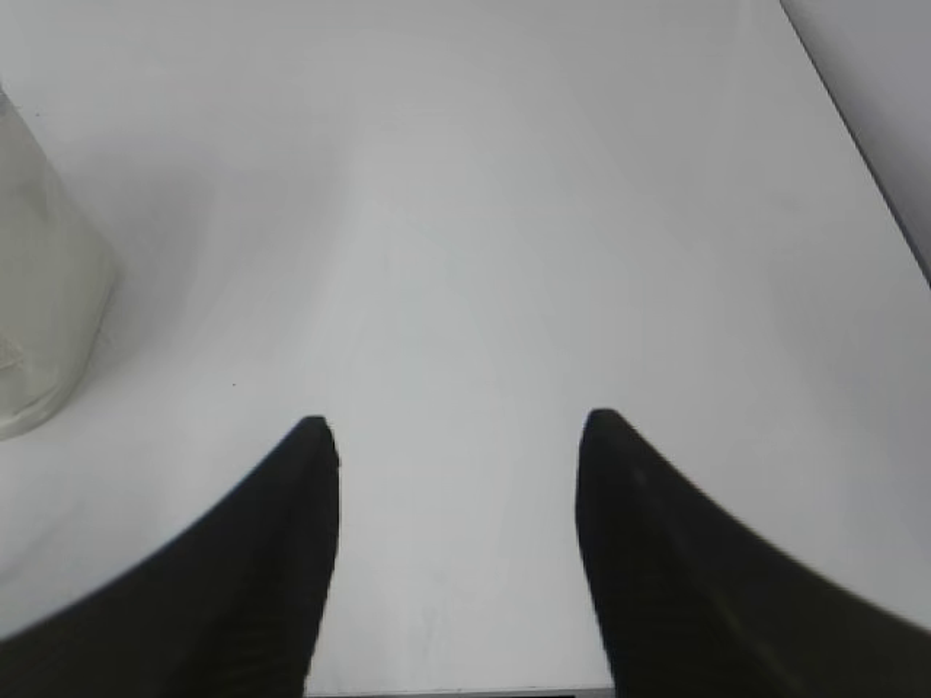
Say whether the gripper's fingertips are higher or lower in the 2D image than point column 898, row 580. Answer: Higher.
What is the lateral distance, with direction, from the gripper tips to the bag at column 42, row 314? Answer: 8.0in to the left.
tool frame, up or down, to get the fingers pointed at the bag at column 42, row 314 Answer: Down.
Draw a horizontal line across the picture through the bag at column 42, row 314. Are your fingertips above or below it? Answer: Below.
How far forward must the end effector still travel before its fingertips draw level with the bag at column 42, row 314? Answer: 9.2in.
